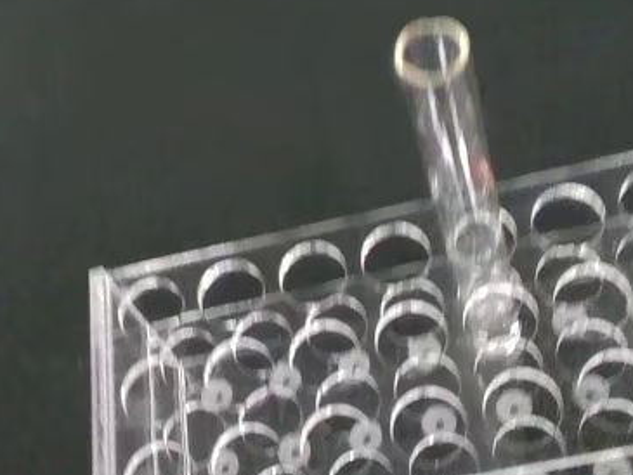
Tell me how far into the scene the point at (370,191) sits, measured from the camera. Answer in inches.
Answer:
16 inches
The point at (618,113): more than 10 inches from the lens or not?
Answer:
yes
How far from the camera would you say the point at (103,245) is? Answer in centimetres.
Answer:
41 centimetres
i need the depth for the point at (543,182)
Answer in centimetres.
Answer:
30 centimetres
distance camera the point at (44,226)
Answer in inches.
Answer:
16 inches
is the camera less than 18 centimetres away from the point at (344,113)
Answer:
no
